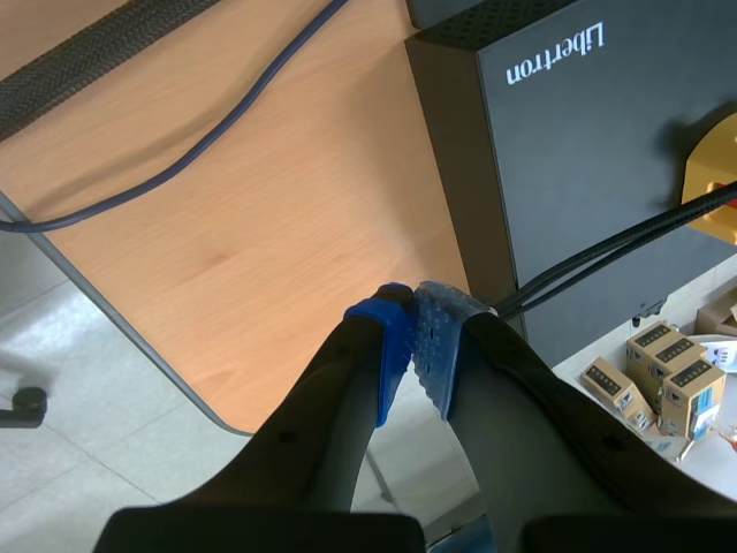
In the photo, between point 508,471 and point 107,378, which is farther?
point 107,378

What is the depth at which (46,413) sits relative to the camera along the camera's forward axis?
1.07m

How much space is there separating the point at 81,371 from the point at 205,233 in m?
1.00

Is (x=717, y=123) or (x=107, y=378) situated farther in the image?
(x=107, y=378)

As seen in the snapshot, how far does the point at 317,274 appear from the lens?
0.32m

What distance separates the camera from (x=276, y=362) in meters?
0.35

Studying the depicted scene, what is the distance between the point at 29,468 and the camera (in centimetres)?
112.5

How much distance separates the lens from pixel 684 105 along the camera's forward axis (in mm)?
274

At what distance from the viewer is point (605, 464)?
0.203ft

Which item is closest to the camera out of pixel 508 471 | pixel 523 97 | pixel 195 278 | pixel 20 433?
pixel 508 471

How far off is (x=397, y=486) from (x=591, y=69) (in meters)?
1.90

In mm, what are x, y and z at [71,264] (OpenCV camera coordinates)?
(-170, -12, 254)

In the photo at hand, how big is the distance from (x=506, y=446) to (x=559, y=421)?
0.02 m

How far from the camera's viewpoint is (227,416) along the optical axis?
354 millimetres

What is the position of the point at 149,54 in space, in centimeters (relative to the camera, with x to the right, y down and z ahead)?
(-11.0, -11.4, 22.1)

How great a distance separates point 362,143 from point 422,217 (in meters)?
0.07

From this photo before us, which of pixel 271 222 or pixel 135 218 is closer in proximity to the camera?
pixel 135 218

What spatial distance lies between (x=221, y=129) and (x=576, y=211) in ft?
0.71

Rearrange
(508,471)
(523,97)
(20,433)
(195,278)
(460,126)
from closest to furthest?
(508,471) → (523,97) → (460,126) → (195,278) → (20,433)

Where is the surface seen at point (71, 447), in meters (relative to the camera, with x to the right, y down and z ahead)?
(-0.767, 0.415, 1.143)

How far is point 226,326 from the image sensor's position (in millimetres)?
314

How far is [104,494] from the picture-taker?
127.1cm

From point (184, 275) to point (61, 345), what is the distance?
93.7 centimetres
